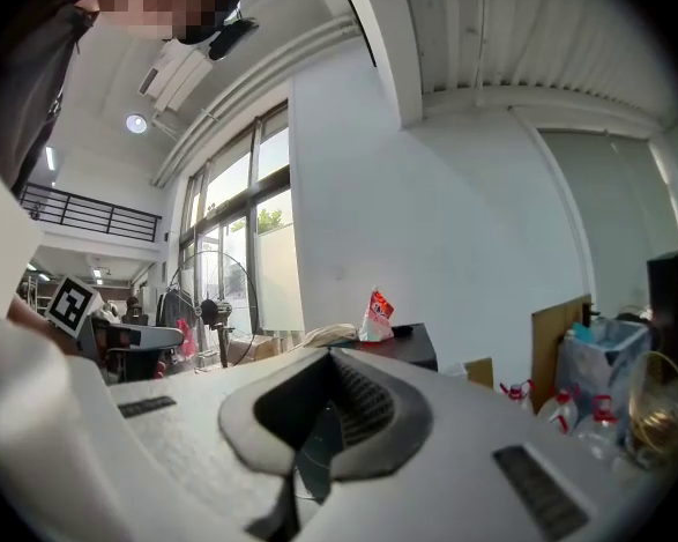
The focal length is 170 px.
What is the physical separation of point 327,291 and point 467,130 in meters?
1.78

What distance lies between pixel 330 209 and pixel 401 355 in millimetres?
1220

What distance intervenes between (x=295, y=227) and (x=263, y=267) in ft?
2.83

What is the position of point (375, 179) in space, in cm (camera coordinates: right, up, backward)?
(29.7, 72.4, -127.7)

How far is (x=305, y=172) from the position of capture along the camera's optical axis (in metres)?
1.54

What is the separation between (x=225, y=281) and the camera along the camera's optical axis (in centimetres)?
237.7

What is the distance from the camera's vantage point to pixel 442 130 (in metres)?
1.07

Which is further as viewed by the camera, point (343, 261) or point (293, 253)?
point (293, 253)

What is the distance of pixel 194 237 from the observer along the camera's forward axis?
9.098 ft

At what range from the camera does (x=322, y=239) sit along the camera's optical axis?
1.42 m

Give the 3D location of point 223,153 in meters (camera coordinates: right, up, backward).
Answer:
(-2.470, 2.519, -2.872)

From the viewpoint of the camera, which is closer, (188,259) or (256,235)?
(256,235)

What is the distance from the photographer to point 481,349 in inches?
36.72

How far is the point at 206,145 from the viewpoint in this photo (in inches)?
103.41

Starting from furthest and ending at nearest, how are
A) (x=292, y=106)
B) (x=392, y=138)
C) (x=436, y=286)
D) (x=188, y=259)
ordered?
(x=188, y=259) → (x=292, y=106) → (x=392, y=138) → (x=436, y=286)

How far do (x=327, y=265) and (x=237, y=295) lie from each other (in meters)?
1.63

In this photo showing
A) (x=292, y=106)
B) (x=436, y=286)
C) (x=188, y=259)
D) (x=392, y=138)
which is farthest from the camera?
(x=188, y=259)

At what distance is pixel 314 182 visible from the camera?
1.49 m

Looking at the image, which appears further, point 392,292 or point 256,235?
point 256,235

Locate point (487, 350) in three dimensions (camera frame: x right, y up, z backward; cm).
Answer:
(99.2, -53.7, -91.2)

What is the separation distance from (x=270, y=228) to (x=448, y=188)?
1.96m

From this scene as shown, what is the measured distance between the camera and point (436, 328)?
1.06 m

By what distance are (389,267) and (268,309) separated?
1550 millimetres
